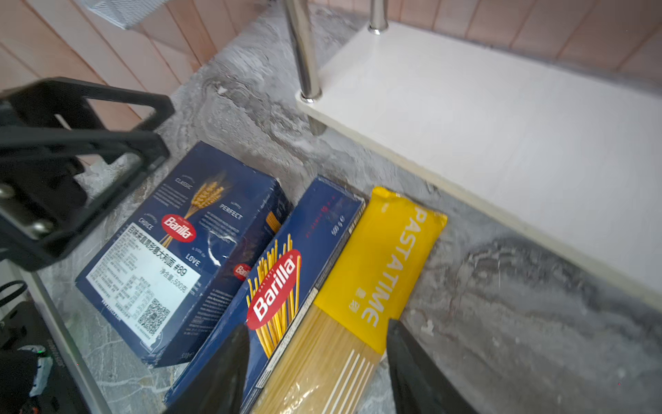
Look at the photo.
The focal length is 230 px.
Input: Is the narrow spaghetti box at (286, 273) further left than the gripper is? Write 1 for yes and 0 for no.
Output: 1
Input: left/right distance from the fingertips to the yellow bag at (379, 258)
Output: The left/right displacement of the yellow bag relative to the tool tip is 2.8 inches right.
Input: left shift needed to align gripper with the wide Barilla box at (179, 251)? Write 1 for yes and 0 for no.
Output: 1
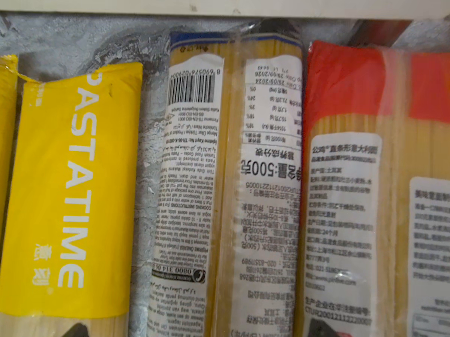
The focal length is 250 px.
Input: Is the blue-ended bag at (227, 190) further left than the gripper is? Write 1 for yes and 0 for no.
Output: 0
